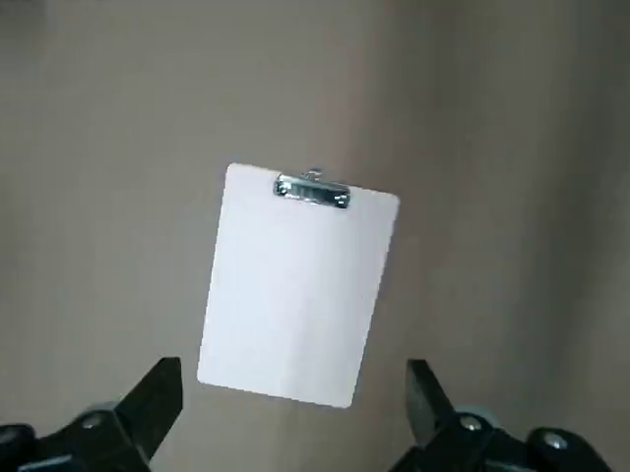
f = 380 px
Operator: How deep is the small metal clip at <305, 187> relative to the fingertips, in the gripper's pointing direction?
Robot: 33.9 centimeters
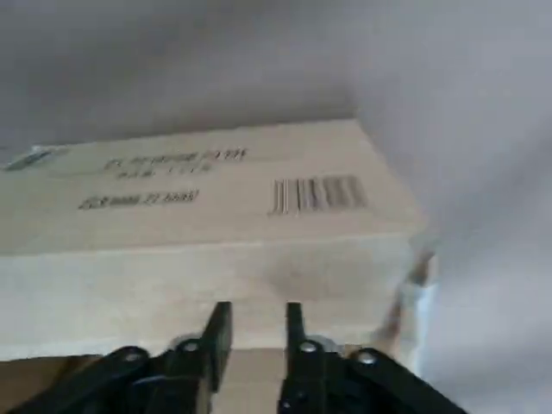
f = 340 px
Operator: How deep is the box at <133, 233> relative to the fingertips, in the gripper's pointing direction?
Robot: 0.8 centimeters
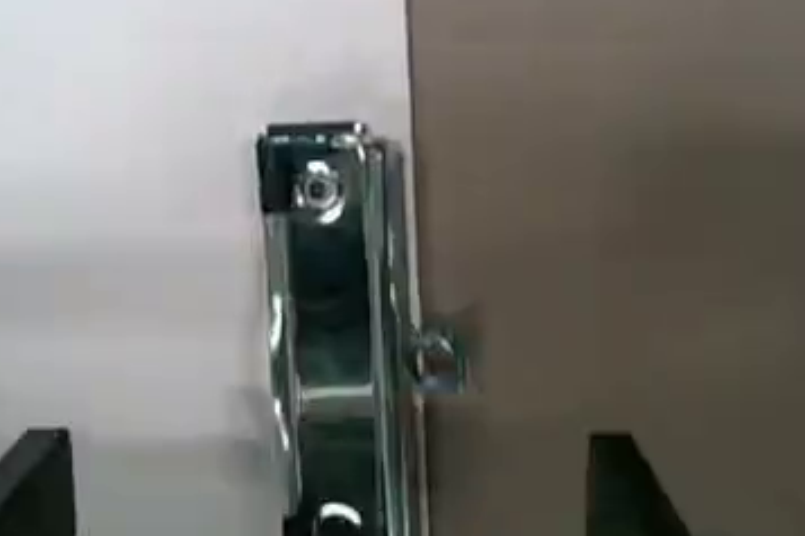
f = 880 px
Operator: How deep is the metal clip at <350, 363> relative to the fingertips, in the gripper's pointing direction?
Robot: 1.4 centimeters
